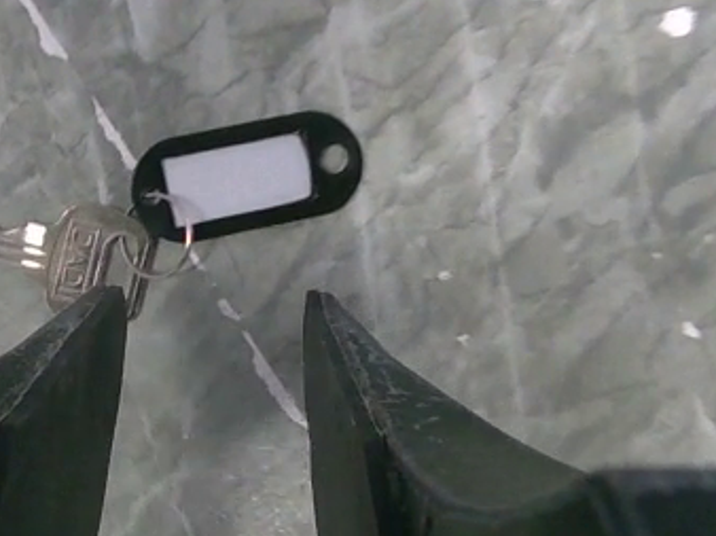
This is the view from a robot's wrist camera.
1. Looking at this photo, what's the depth of the spot at (551, 104)? I need it in centimetres. Leave out the unit.
18.4
2. The spot at (310, 143) and the spot at (195, 346): distance? I need it in centimetres. Leave out the unit.
4.9
3. From the camera, how far is the spot at (195, 346)? I need it in centimetres. Leave out the unit.
17.5
4. I want to know how far the spot at (594, 416) is from the camera. I need it in centimetres. Leave out the unit.
19.6
5. Estimate the camera's range to the spot at (337, 431). I need it in centimetres. Leave out the unit.
9.3
